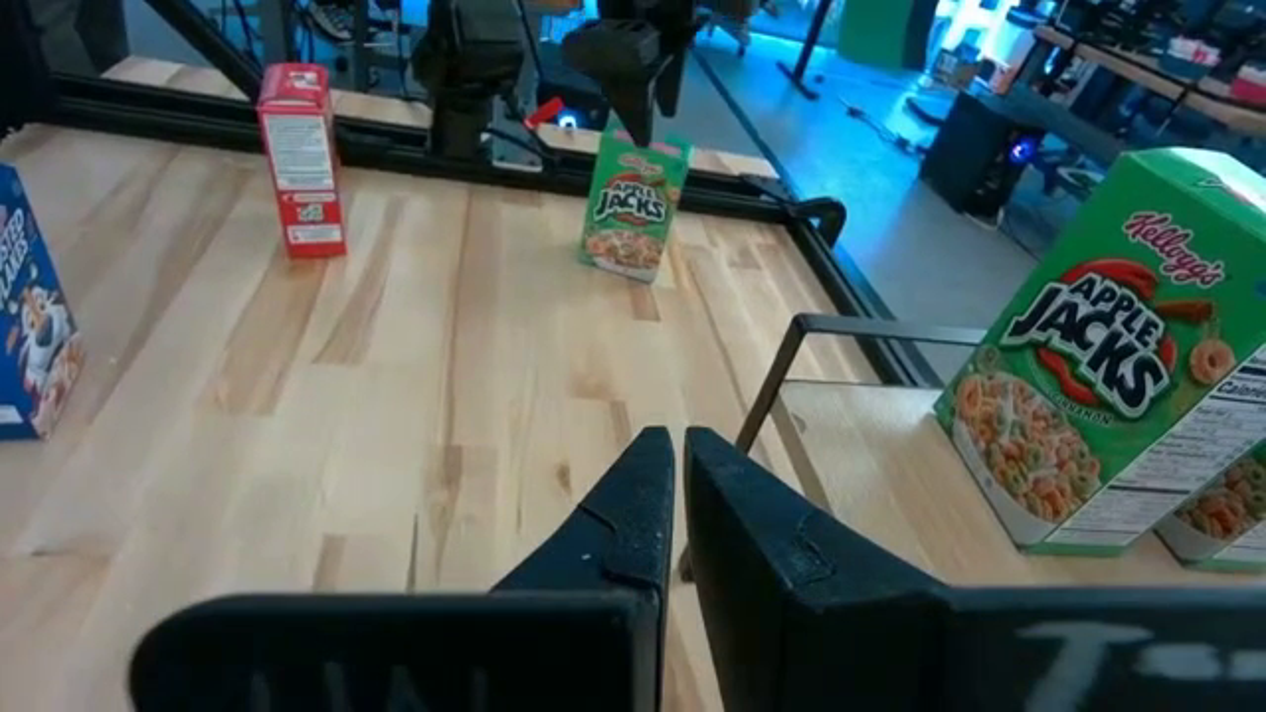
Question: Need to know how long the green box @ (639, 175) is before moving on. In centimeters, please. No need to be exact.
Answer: approximately 11 centimeters

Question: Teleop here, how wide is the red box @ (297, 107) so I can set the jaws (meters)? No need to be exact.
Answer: approximately 0.05 meters

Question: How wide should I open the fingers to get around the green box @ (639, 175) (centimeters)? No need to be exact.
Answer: approximately 7 centimeters

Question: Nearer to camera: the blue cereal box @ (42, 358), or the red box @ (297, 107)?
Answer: the blue cereal box

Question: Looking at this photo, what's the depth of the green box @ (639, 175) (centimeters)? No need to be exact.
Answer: approximately 52 centimeters

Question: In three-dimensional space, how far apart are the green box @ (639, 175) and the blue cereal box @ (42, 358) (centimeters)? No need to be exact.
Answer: approximately 39 centimeters

